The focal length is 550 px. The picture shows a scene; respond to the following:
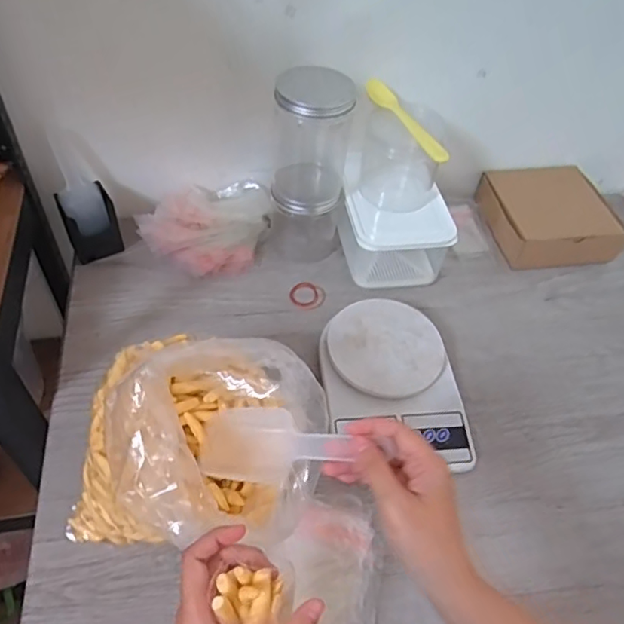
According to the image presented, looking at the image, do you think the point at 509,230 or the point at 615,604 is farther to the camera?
the point at 509,230

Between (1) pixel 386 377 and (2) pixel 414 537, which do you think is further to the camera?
(1) pixel 386 377

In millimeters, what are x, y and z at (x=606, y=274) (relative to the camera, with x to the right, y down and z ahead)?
(427, -54, 797)

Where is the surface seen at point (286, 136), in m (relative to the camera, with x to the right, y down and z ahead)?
(-0.030, -0.203, 0.634)

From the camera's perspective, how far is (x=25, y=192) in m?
0.669

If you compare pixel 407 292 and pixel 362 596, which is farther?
pixel 407 292

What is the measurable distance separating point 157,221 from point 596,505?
1.998 feet

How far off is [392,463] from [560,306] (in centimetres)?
47.5

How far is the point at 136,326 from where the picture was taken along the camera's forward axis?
65.7cm

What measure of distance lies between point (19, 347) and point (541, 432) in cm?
75.0

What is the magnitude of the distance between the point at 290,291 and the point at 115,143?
0.297 metres

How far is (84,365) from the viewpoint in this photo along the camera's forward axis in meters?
0.620

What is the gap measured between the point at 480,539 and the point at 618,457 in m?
0.192

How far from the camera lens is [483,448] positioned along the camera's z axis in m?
0.596

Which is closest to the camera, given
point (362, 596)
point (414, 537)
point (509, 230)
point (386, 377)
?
point (414, 537)

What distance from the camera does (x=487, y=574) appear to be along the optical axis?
521 mm

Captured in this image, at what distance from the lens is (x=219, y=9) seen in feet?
2.025

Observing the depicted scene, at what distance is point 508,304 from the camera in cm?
73.4

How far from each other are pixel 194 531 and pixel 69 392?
0.971 feet

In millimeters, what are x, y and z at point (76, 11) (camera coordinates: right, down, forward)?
(-263, -336, 613)

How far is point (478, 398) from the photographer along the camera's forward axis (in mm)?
635

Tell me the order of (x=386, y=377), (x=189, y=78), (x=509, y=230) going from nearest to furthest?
(x=386, y=377) → (x=189, y=78) → (x=509, y=230)

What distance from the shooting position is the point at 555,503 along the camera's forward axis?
1.845 ft
